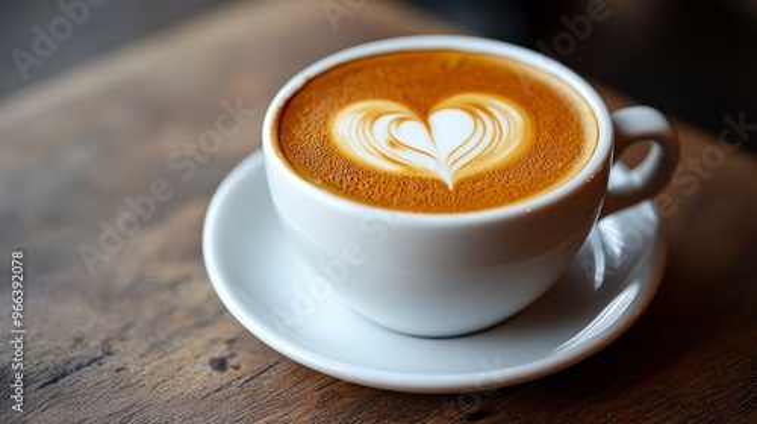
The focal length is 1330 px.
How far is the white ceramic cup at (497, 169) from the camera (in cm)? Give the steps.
Edges: (265, 164), (677, 164)
Actual span: about 10.7 cm
Span in the image = 677 - 265 = 412 px
Distance = focal length * actual span / span in the image = 1330 * 10.7 / 412 = 34.5 cm
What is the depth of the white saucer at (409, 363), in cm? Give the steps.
Edges: (202, 236), (654, 297)
Actual span: about 12.7 cm
Span in the image = sqrt((654 - 202)^2 + (297 - 236)^2) = 456 px
Distance = focal length * actual span / span in the image = 1330 * 12.7 / 456 = 37.0 cm
